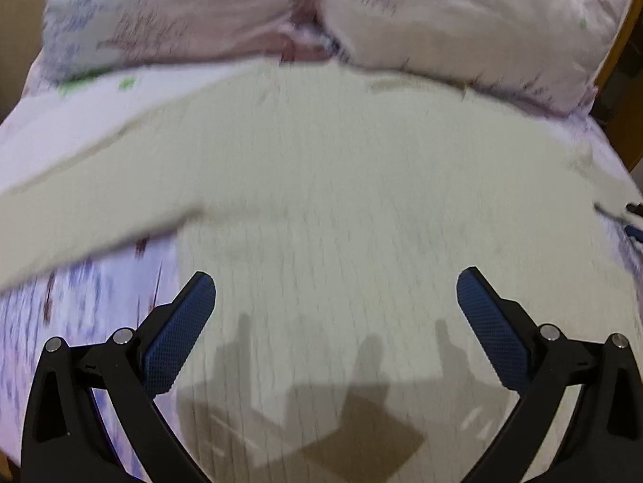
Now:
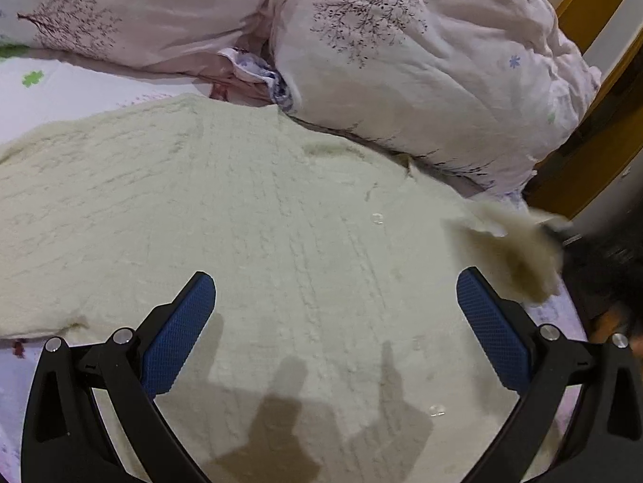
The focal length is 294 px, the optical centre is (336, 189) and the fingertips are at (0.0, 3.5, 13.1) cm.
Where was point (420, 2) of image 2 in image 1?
out of view
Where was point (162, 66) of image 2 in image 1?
[235, 50]
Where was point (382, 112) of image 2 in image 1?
[424, 46]
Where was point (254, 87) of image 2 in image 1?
[314, 51]
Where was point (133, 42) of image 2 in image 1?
[206, 38]
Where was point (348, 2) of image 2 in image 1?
out of view
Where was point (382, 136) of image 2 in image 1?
[432, 67]
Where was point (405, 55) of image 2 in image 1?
out of view
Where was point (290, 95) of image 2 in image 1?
[345, 47]
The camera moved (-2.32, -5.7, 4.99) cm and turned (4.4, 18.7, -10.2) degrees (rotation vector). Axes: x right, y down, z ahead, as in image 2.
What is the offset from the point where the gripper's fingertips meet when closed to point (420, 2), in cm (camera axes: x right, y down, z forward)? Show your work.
In image 1: out of view, so can't triangulate
Depth: about 24.6 cm
Right of the camera: about 8.6 cm
Down from the camera: about -19.1 cm
Offset = (right, down, depth) - fingertips = (8.6, -19.1, 24.6) - (0.0, 3.5, 13.1) = (8.6, -22.6, 11.5) cm
If I closed now, would that point be between the fingertips? no
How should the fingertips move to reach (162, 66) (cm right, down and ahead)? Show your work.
In image 1: (235, 50)
Lens distortion: large, but it mostly cancels out here
Without the rotation = (235, 50) rotated by (-4.4, -18.7, 10.2) degrees = (147, 29)
Shift in y = 29 - 66 = -37 px
Pixels from centre = 29 - 189 = -160 px
Depth = (focal length * move down - pixels from centre * move ahead) / shift = (294 * (-5.7) - (-160) * 4.99) / (-37) = (-1675.8 - (-798.4)) / (-37) = -877.4 / (-37) = 23.7 cm
Right of the camera: about -17.4 cm
Down from the camera: about -12.3 cm
Offset = (right, down, depth) - fingertips = (-17.4, -12.3, 23.7) - (0.0, 3.5, 13.1) = (-17.4, -15.8, 10.6) cm
If I closed now, would that point be between the fingertips? no
